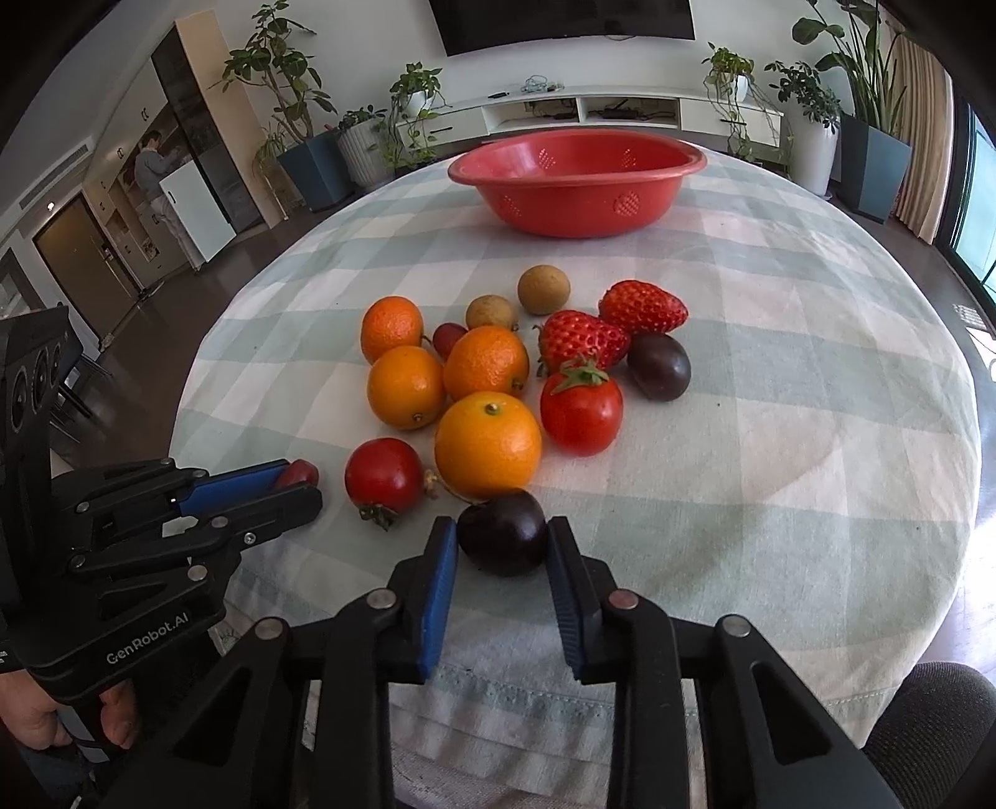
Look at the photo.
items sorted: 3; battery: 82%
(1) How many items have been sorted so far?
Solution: So far, 3 items have been sorted.
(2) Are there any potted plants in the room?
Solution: Yes, there are several potted plants in the background.
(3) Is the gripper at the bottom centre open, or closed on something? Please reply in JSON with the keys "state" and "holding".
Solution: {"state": "closed", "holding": "a dark, round fruit"}
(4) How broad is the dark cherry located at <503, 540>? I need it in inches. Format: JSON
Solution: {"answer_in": 1.1}
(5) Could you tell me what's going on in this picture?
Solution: Two black grippers are handling small fruits on a table with a checked cloth, with a red basin behind the fruit and a living room in the background.
